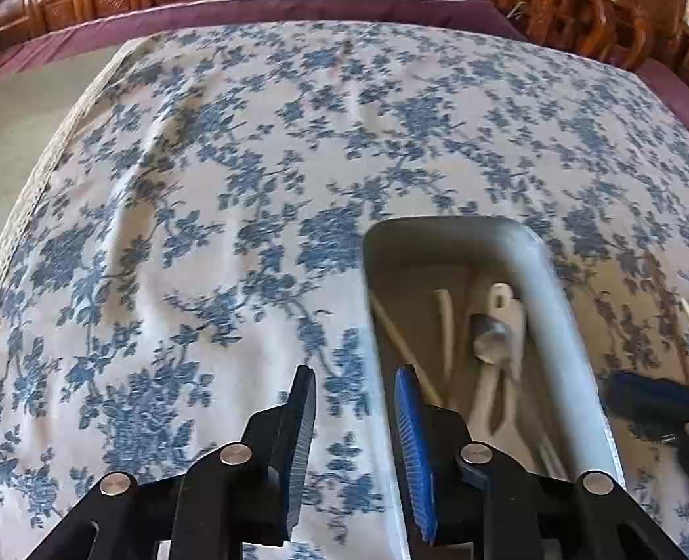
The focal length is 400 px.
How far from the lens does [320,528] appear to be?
0.192m

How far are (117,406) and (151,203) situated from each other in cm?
17.8

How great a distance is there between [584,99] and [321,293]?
0.521m

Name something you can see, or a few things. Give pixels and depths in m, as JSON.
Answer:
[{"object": "tray", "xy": [547, 278], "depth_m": 0.235}, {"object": "utensils", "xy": [496, 329], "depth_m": 0.260}, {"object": "cloth", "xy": [226, 158], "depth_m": 0.351}]

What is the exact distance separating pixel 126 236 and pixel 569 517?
33.2 centimetres

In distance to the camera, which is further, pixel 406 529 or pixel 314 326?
pixel 314 326

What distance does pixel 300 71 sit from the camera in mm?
453

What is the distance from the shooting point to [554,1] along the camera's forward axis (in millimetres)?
749

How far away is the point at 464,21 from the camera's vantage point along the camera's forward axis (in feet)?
2.961

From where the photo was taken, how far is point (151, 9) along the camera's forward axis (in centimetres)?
93.2

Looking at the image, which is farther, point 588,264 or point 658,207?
point 658,207

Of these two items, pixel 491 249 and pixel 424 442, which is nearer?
pixel 424 442

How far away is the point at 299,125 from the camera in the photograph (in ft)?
1.268

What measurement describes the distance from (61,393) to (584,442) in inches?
13.36

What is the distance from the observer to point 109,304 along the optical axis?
0.260 metres

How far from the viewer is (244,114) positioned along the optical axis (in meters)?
0.395

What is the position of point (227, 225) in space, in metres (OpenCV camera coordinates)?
(-0.093, -0.043, 0.309)

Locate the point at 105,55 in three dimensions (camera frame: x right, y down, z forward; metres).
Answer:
(-0.397, -0.367, 0.503)
